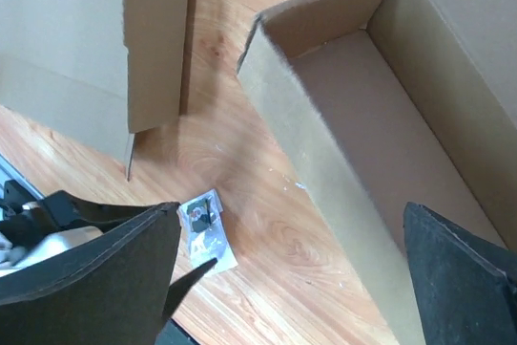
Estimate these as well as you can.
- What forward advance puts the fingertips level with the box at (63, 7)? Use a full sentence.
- Along the gripper's pointing direction, the box at (63, 7) lies ahead of the fingertips by 292 millimetres.
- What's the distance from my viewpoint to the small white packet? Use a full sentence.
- Judging by eye, the small white packet is 349 millimetres from the camera.
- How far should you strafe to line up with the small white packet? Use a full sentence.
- Relative to the jaws, the side-to-side position of the small white packet is 71 millimetres left.
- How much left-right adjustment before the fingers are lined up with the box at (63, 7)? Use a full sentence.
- The left/right gap between the gripper fingers and the box at (63, 7) measures 220 millimetres left.
